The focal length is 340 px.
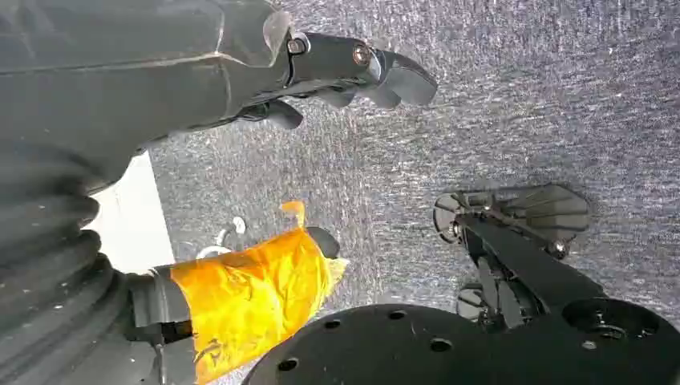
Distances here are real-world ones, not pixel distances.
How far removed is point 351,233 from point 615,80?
0.575m

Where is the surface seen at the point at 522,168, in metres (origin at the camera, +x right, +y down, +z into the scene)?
(0.303, -0.044, 0.585)

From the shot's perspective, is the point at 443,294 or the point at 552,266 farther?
the point at 443,294

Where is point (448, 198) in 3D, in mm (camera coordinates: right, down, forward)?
(197, 8, 658)

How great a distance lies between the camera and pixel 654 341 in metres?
0.191

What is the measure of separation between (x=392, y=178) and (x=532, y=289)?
46.7 cm

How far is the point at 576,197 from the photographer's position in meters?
0.542

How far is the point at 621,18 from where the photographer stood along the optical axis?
0.468 m

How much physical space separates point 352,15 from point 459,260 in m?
0.542

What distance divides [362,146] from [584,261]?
462 millimetres

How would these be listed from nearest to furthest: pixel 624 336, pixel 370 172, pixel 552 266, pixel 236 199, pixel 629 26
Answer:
1. pixel 624 336
2. pixel 552 266
3. pixel 629 26
4. pixel 370 172
5. pixel 236 199

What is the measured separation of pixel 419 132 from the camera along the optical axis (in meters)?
0.674

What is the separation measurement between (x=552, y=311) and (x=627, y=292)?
440mm

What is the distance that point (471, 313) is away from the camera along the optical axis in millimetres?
703

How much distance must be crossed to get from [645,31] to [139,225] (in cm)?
144.8

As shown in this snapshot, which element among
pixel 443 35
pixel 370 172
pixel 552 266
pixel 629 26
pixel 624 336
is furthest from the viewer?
pixel 370 172

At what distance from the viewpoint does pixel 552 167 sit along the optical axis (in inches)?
22.02

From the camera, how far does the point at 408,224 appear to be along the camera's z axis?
29.18 inches

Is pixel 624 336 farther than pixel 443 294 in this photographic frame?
No

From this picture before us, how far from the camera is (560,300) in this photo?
0.263m

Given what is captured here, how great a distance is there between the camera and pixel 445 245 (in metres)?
0.707

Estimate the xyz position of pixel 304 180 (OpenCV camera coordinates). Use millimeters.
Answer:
(-105, -34, 876)

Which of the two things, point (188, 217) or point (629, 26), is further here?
point (188, 217)
